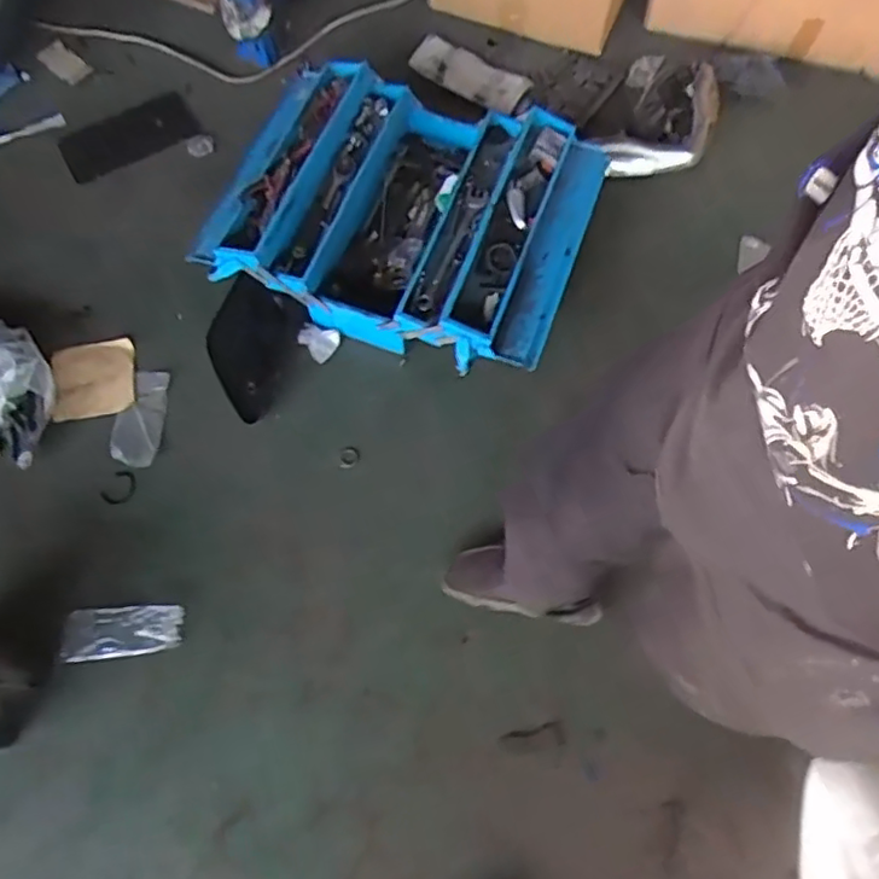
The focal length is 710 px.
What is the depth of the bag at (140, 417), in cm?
132.6
